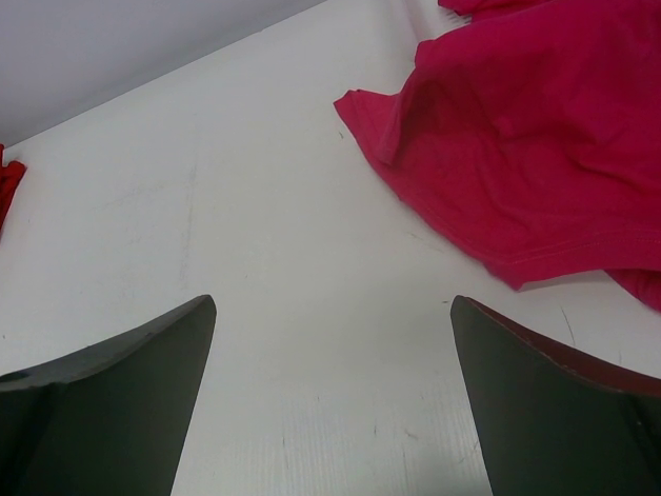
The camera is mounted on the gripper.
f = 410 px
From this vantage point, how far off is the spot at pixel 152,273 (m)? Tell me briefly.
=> The depth of the spot at pixel 152,273 is 0.507 metres.
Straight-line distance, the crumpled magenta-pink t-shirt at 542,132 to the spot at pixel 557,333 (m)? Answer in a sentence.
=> The 3D distance between the crumpled magenta-pink t-shirt at 542,132 and the spot at pixel 557,333 comes to 0.172 metres.
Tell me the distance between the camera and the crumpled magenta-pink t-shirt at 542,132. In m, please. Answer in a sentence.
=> From where the picture was taken, the crumpled magenta-pink t-shirt at 542,132 is about 0.355 metres away.
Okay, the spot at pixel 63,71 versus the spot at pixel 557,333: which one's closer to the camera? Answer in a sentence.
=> Between the spot at pixel 63,71 and the spot at pixel 557,333, the one closer to the camera is the spot at pixel 557,333.
